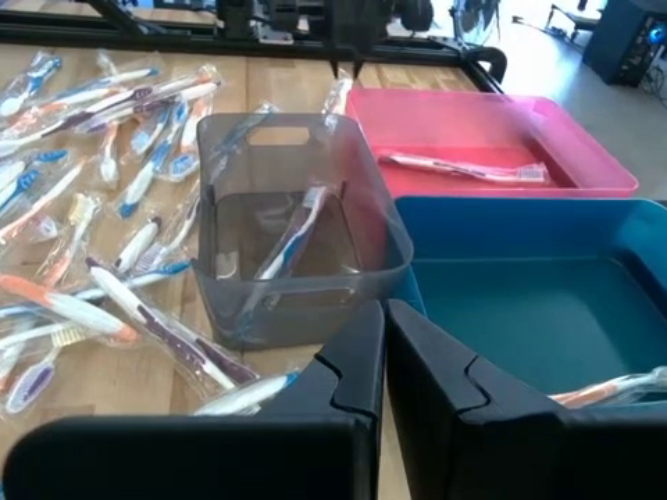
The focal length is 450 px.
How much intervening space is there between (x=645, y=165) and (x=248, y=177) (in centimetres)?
256.0

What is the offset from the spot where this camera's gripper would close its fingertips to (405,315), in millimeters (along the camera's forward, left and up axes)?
(-15, 0, 4)

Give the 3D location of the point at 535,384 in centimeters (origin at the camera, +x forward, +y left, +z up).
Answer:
(31.8, -14.5, -9.6)

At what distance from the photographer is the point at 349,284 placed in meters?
0.28

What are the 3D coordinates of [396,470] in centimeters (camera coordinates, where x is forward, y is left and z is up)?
(26.9, -3.8, -13.2)

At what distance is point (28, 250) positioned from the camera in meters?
0.36

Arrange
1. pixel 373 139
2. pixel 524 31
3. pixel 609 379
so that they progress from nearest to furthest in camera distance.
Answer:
pixel 609 379 → pixel 373 139 → pixel 524 31

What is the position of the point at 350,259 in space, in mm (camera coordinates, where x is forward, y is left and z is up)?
(391, -15, -8)

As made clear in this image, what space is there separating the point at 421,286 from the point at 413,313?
28.5cm

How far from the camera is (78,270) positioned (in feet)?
1.14

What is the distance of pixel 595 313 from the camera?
0.37 metres

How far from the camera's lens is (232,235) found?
15.55 inches

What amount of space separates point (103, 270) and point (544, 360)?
1.064 feet

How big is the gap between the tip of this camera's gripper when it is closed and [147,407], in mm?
229

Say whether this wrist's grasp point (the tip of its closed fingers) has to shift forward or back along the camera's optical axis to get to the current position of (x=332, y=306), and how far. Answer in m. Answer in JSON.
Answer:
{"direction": "forward", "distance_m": 0.183}

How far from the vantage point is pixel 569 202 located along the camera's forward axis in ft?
1.25

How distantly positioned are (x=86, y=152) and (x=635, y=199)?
51.4 centimetres

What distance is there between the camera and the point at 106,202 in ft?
1.33

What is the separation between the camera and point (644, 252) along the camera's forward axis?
0.40 meters

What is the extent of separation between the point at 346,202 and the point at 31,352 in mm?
271

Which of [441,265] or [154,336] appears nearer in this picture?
[154,336]

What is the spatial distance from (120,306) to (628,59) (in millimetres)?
3593

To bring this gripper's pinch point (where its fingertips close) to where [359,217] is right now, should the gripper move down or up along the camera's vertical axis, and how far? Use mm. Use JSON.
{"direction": "up", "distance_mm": 47}

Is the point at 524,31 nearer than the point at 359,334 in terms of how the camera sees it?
No

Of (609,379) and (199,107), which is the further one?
(199,107)

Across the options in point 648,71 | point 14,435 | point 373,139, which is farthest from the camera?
point 648,71

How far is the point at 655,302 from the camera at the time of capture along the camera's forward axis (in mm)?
384
